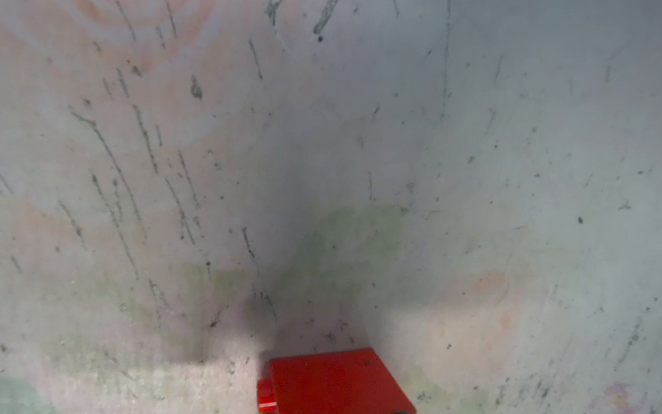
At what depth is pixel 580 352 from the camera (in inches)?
6.15

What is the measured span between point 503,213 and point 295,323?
0.275 feet

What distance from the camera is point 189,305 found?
105mm

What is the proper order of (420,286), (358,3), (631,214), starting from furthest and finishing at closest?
(631,214), (420,286), (358,3)

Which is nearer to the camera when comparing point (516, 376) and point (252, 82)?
point (252, 82)

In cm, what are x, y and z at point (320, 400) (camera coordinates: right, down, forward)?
(-0.3, 5.3, 9.7)

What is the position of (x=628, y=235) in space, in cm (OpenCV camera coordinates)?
(11.8, 1.2, 15.2)

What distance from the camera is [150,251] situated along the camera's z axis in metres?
0.099

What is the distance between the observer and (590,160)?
0.140 metres

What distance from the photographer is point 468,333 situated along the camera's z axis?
138 millimetres

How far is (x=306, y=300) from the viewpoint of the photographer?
11.6 centimetres

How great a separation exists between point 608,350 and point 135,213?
0.648ft

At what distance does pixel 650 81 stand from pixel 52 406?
232 mm

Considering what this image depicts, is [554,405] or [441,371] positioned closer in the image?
[441,371]

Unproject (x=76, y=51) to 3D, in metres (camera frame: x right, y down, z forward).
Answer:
(-0.068, -0.038, 0.087)

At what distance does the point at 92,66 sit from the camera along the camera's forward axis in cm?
8.8

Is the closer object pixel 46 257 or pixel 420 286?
pixel 46 257

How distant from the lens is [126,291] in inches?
3.88

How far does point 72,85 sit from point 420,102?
102mm

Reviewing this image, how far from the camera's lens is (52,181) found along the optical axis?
8.9 centimetres

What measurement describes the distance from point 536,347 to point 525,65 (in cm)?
10.2

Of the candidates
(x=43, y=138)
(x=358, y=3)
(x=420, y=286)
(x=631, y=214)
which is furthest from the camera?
(x=631, y=214)

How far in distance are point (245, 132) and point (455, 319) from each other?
10.0cm
